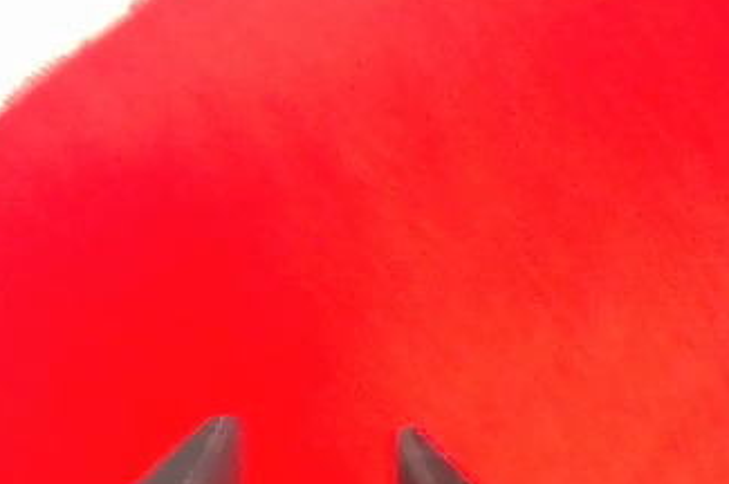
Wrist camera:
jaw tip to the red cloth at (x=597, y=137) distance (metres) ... 0.137
